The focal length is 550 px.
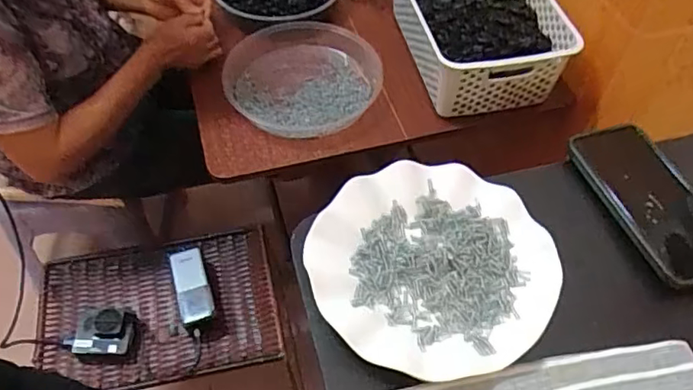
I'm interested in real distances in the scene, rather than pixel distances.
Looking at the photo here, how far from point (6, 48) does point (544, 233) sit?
684mm

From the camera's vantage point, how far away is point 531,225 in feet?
1.455

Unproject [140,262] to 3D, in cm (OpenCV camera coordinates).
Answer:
(-34.7, 11.5, 92.8)

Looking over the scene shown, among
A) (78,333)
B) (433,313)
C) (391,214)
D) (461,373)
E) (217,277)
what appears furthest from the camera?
(217,277)

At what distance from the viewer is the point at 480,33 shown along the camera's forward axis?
83.6 cm

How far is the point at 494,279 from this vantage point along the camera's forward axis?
42.4cm

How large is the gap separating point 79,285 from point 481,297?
0.752 metres

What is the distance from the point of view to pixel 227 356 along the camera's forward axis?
0.836m

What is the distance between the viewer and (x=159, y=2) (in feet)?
3.032

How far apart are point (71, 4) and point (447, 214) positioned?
2.403ft

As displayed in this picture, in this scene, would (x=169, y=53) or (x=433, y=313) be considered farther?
(x=169, y=53)

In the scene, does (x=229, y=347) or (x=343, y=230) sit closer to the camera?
(x=343, y=230)

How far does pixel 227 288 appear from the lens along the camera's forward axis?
911mm

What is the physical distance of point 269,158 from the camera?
80.0 cm

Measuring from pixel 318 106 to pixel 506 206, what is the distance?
458mm

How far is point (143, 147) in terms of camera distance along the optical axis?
0.946 meters

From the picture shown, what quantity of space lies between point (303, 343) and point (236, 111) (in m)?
0.597

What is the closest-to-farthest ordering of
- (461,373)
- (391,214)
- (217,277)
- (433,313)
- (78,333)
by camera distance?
(461,373) < (433,313) < (391,214) < (78,333) < (217,277)

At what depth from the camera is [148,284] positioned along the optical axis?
915 millimetres

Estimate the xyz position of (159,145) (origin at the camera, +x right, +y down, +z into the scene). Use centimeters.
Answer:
(-31.8, -8.3, 94.6)

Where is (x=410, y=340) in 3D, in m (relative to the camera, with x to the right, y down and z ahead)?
(0.046, 0.105, 0.393)

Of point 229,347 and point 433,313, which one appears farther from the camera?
point 229,347

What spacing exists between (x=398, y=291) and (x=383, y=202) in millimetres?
80
